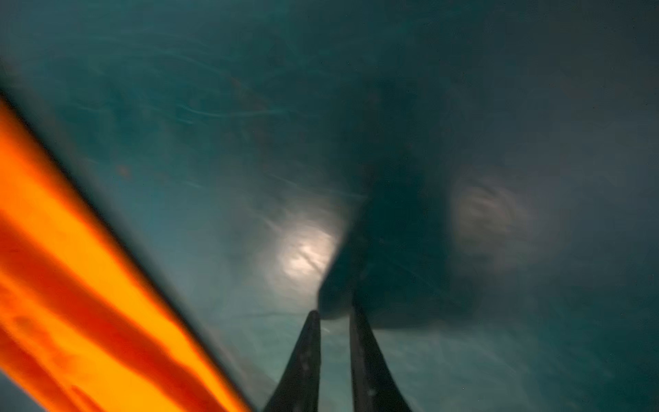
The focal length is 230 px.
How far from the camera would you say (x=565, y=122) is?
0.058 meters

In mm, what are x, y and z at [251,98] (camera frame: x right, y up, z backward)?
(-25, 29, -74)

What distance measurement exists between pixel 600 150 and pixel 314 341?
0.314 feet

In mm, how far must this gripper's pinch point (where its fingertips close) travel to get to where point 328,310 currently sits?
6

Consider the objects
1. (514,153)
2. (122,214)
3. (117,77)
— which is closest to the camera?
(514,153)

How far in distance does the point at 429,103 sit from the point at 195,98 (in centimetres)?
7.5

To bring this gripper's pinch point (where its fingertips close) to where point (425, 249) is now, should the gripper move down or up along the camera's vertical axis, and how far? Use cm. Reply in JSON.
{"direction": "up", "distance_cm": 3.3}

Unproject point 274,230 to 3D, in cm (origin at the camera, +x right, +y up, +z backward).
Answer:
(-2.1, -1.3, -9.0)

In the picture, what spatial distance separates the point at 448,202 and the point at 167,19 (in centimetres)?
10.3

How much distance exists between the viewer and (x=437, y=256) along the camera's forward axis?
0.078 meters

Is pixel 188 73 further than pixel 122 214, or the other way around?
pixel 122 214

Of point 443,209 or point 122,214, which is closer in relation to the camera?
point 443,209

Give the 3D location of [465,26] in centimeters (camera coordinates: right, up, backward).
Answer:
(3.3, 3.9, -5.6)

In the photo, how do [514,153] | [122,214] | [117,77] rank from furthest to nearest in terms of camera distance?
[122,214] → [117,77] → [514,153]

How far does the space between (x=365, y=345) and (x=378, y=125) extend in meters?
0.064

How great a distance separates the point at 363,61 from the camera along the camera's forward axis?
6.4 cm

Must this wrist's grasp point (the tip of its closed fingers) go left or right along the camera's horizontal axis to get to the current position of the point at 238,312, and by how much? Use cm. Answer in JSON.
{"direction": "left", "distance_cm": 4.3}

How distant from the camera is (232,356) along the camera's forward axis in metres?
0.123

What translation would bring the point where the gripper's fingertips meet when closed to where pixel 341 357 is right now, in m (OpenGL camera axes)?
(0.006, -0.018, -0.010)

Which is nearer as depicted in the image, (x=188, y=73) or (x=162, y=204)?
(x=188, y=73)

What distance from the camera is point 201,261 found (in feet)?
0.344

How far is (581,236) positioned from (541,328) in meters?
0.033

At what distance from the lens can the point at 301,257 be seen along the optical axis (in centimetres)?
9.1

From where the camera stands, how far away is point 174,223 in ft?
0.330

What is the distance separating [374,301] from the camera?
9.0cm

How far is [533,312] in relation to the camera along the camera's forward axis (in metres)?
0.077

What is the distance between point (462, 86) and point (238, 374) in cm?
16.1
